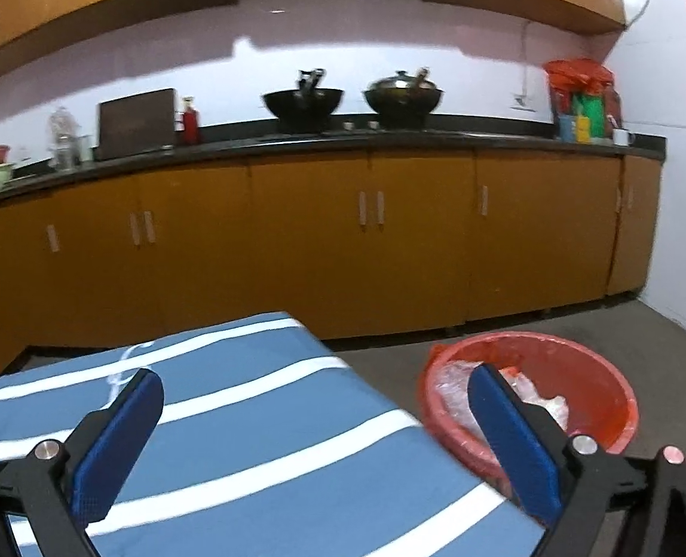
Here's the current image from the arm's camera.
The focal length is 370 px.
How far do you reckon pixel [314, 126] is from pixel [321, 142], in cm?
Looks like 30.3 centimeters.
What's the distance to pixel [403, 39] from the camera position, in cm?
About 146.2 centimeters from the camera.
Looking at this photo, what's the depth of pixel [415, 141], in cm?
Roughly 109.8 centimeters.
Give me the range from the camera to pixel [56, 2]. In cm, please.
That's 84.8 centimeters.
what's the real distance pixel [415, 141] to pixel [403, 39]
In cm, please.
78.5 centimeters or so.
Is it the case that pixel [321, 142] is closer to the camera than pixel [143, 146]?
Yes
